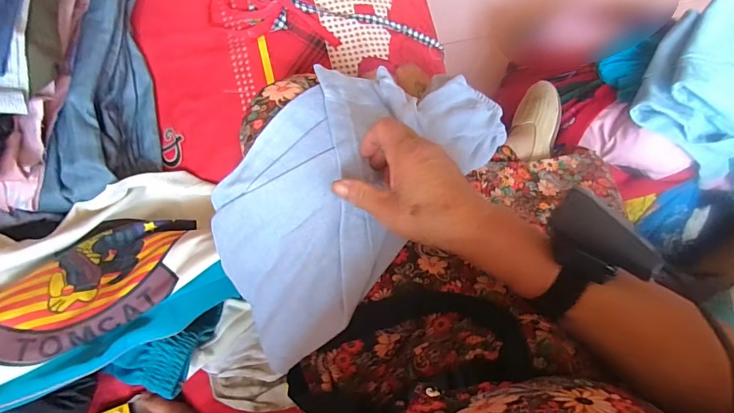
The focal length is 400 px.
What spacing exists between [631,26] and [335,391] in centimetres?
82.8

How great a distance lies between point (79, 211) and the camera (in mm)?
479

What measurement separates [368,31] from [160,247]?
0.391 metres

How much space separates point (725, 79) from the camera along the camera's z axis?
0.636 m

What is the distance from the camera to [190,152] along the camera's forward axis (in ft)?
1.721

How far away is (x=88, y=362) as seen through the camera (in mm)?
407

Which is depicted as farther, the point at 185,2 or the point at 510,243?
the point at 185,2

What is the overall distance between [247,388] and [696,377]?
1.458 ft

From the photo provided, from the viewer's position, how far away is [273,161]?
0.369 m

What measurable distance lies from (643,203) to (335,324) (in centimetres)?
69.0

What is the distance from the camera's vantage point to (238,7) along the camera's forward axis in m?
0.556

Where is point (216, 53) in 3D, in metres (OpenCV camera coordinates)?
(-0.203, -0.206, 0.538)

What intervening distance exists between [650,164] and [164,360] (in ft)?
2.551

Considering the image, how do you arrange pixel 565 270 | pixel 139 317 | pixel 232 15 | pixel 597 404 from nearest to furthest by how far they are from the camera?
1. pixel 597 404
2. pixel 565 270
3. pixel 139 317
4. pixel 232 15

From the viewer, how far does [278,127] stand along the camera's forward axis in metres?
0.371

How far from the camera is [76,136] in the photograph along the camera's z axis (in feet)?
1.504

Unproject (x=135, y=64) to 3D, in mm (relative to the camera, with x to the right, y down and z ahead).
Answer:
(-308, -188, 531)

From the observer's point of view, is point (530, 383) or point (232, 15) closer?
point (530, 383)

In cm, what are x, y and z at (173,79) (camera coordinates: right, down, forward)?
(-25.6, -16.7, 52.8)

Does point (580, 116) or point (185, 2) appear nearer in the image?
point (185, 2)

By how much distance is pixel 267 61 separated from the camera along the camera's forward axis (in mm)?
543

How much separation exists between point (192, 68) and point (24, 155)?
8.39 inches

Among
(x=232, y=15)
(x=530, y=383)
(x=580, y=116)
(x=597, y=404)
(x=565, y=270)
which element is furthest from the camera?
(x=580, y=116)
